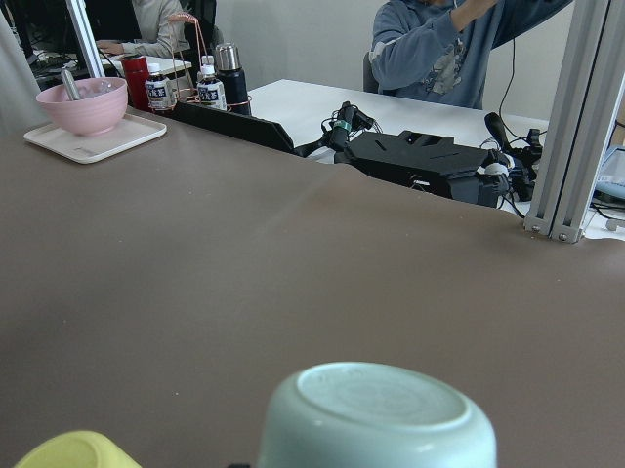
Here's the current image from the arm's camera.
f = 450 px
Operator: Estimate the camera's range to the point at (x=414, y=96). A rough figure will do. Tell me briefly.
Robot: I'd estimate 149 cm.
Operator: The point at (x=160, y=141) — depth? A rough figure will do. Tell me briefly.
Robot: The depth is 99 cm.
Operator: distance camera the point at (x=50, y=138)
A rough figure will do. Tell me briefly.
Robot: It's roughly 105 cm from the lens.
Operator: Any idea how far the point at (x=160, y=141) is from the point at (x=414, y=96)? A rough figure will do. Tell me briefly.
Robot: Close to 87 cm.
